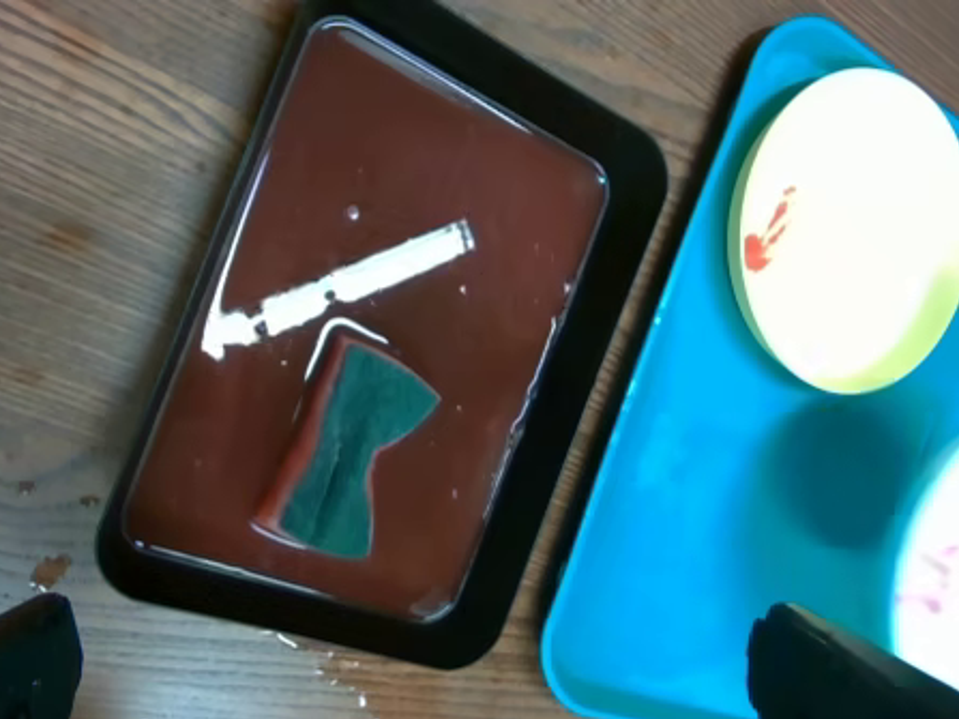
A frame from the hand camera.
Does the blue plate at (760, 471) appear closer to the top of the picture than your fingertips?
yes

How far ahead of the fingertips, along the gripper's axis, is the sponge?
roughly 22.4 cm

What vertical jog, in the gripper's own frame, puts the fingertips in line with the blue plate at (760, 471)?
16.1 cm down

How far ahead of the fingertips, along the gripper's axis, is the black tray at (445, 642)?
roughly 18.5 cm

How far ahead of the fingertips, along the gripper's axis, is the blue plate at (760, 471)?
roughly 29.0 cm

